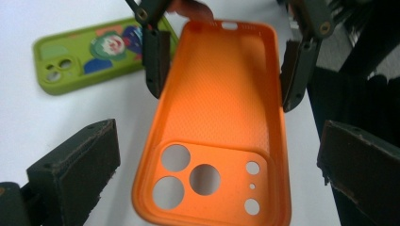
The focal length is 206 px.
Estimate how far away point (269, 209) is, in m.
0.101
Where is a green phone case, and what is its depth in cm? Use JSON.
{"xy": [89, 53], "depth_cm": 21.9}
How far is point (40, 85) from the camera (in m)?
0.194
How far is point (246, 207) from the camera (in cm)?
10.8
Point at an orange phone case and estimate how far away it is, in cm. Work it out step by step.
Location: (217, 116)
Opposite edges: (153, 123), (284, 123)
Size in the image = 284 − 153 = 131 px
True size ≈ 7.6 cm
Depth = focal length × true size / size in the image = 206 × 7.6 / 131 = 12.0 cm
